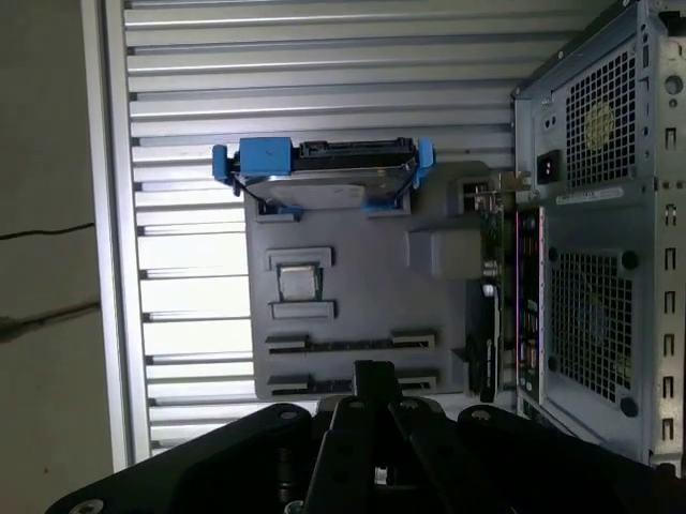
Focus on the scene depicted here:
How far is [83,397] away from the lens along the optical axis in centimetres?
120.9

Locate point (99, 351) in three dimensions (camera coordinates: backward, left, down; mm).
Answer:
(-1202, 700, 257)

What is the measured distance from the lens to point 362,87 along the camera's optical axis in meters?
0.373

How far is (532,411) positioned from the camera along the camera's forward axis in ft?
1.155

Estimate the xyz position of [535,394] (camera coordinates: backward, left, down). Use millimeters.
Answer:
(-342, -156, 108)

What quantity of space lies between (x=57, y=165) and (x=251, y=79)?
3.578 feet

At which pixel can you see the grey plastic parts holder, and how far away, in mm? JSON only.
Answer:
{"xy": [366, 288], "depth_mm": 374}

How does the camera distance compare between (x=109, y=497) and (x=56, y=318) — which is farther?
(x=56, y=318)

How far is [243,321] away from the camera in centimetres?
38.2

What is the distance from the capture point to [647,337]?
0.716ft

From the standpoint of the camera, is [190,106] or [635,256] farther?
[190,106]

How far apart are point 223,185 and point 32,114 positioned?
3.790ft

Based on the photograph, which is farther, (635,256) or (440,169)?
(440,169)

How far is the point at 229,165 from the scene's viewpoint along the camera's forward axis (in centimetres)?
22.2

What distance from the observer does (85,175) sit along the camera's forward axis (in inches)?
46.52

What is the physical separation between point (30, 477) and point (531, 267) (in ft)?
4.985

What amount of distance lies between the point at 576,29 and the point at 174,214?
1.290 feet

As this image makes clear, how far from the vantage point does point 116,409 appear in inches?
15.12

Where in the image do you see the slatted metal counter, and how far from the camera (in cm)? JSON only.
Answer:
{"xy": [182, 108], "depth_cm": 37.3}
